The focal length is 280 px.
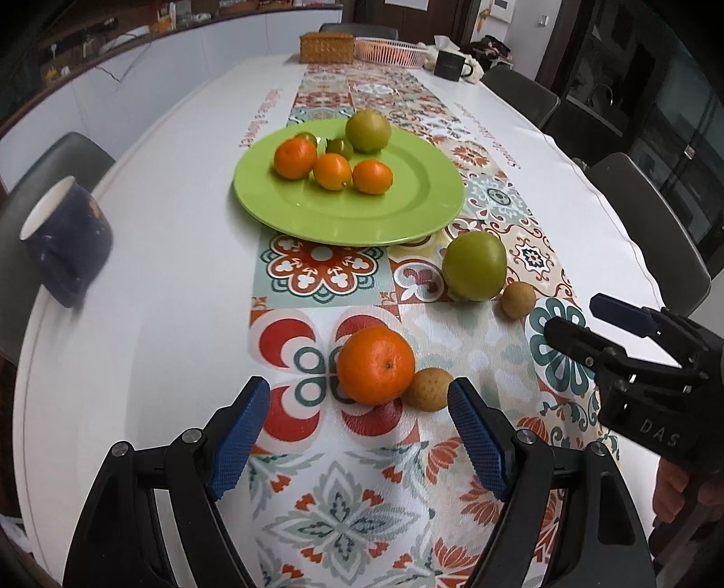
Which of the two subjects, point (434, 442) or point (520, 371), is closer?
point (434, 442)

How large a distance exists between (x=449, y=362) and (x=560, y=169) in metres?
0.482

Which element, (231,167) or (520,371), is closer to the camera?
(520,371)

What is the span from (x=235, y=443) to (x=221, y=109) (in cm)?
51.7

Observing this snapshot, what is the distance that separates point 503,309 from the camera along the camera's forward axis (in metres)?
0.194

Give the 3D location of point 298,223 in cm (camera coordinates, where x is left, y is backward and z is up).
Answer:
(4.4, -19.3, 6.1)

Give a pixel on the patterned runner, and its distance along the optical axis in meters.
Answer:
[344, 511], 0.121 meters

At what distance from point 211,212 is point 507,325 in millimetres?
268

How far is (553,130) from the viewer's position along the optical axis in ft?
4.360

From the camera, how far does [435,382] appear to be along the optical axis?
0.456 ft

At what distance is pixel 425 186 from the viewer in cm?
24.4

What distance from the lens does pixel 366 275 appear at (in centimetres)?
19.6

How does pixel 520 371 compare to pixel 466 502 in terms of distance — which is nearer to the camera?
pixel 466 502

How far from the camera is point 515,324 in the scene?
18.9 cm

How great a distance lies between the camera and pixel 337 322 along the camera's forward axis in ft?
0.580

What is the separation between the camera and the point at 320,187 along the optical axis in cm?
23.4

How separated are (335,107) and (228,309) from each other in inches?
14.51

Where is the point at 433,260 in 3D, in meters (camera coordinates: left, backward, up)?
(-0.059, -0.211, 0.037)
